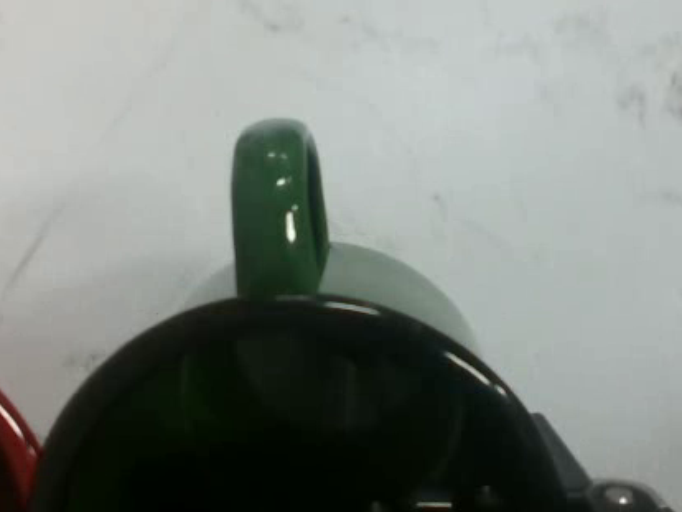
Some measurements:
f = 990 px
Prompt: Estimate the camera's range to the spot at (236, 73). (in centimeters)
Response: 31.8 centimeters

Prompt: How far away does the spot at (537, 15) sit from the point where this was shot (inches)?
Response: 12.9 inches

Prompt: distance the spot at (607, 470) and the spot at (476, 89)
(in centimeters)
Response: 12.4 centimeters

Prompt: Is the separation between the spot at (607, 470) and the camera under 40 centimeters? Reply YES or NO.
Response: YES

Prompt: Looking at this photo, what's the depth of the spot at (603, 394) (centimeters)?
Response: 29.0 centimeters

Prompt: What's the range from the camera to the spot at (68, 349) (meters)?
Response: 0.288 meters

